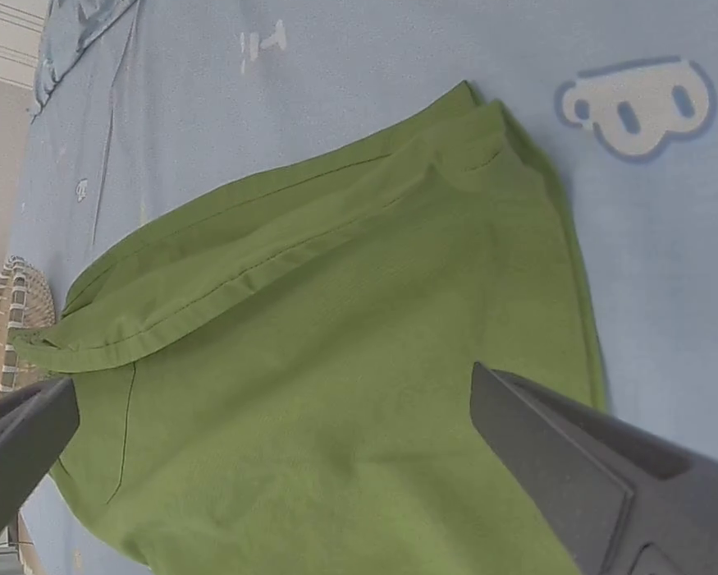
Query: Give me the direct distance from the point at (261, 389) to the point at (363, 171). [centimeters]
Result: Roughly 11.8 centimeters.
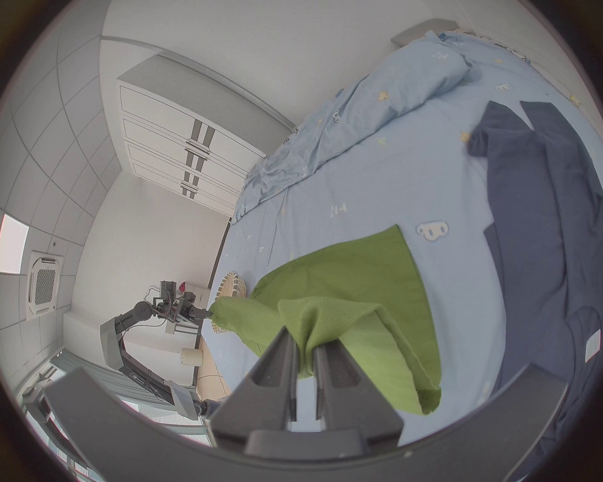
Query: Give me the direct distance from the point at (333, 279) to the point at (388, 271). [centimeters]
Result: Roughly 11.0 centimeters.
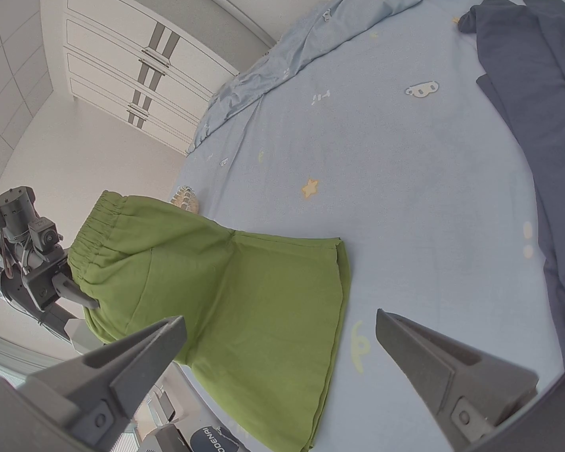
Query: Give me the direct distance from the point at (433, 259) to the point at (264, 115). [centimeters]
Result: Roughly 59.7 centimeters.
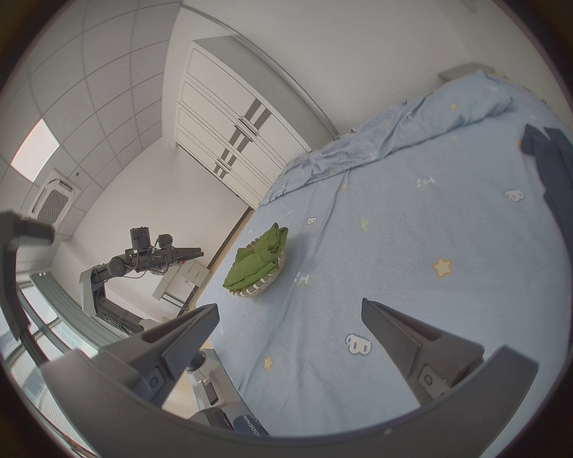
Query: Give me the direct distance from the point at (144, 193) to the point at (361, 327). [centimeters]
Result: Roughly 385.0 centimeters.
